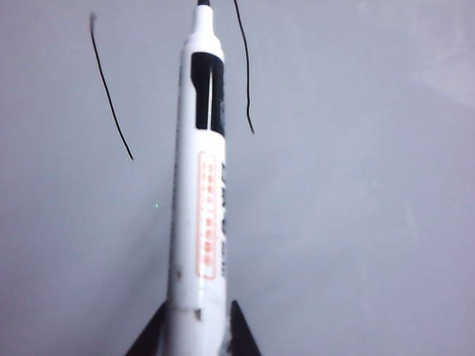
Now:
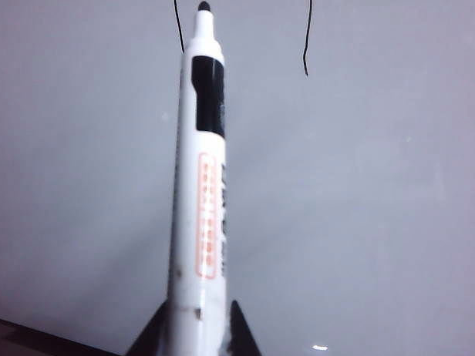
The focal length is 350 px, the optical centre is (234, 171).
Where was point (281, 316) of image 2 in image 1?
out of view
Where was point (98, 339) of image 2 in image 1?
out of view
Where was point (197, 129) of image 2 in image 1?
moved
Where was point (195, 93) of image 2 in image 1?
moved
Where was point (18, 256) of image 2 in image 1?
out of view
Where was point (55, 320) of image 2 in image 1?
out of view
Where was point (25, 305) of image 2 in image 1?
out of view
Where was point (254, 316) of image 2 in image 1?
out of view
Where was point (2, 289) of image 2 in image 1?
out of view
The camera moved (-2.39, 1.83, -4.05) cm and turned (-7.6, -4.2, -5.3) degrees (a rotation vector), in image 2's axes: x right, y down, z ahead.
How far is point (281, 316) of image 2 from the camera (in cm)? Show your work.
Match in image 1: out of view, so can't triangulate
Estimated depth ≈ 46.7 cm
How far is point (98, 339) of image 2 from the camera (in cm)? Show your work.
Match in image 1: out of view, so can't triangulate
Estimated depth ≈ 65.7 cm
